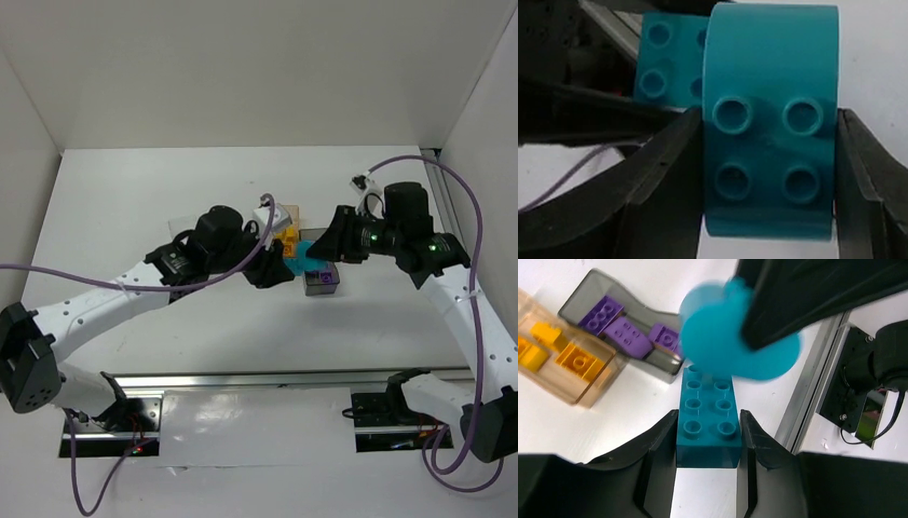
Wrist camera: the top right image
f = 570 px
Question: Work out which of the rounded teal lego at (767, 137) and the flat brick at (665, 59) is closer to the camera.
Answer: The rounded teal lego

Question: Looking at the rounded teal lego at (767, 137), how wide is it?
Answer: 1.2 inches

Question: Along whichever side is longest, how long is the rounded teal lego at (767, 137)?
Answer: 2.2 inches

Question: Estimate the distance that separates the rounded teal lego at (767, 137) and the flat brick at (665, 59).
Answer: 2.8 inches

